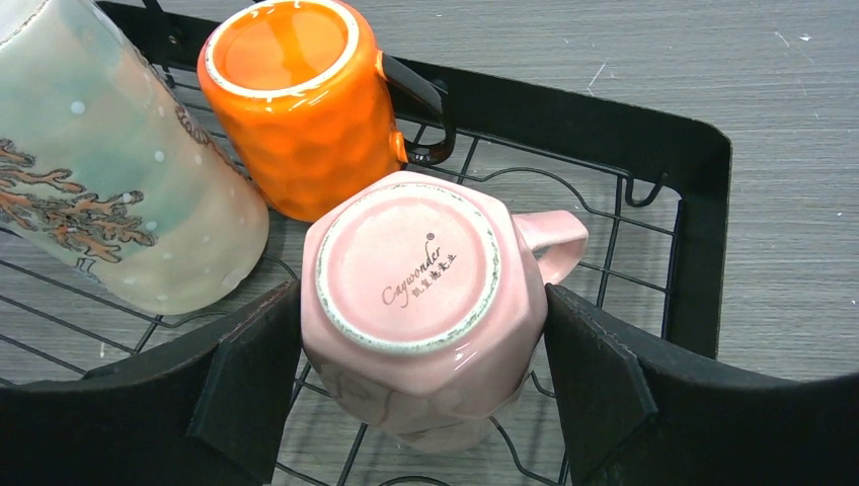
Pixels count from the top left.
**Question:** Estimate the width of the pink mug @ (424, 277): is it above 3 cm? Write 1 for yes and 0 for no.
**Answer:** 1

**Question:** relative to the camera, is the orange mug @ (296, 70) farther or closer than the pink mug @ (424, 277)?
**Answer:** Farther

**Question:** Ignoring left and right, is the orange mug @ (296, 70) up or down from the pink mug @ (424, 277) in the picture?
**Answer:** Up

